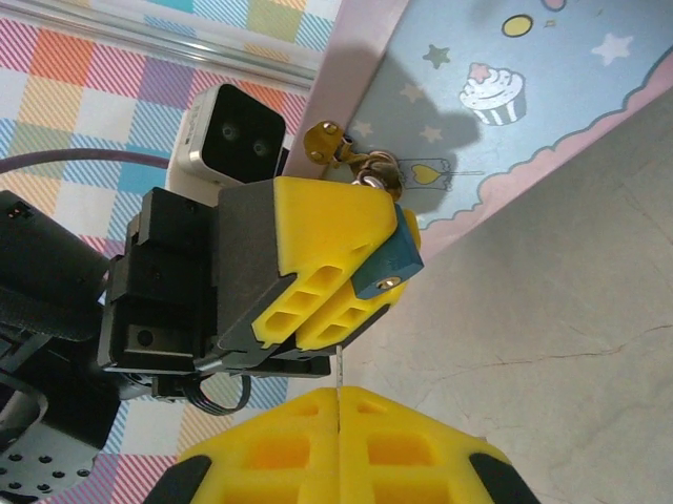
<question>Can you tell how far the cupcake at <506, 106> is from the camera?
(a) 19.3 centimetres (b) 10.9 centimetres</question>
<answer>(b)</answer>
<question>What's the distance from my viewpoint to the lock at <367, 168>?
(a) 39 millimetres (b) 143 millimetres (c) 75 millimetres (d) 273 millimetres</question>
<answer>(b)</answer>
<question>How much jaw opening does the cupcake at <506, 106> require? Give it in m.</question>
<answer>0.016 metres</answer>
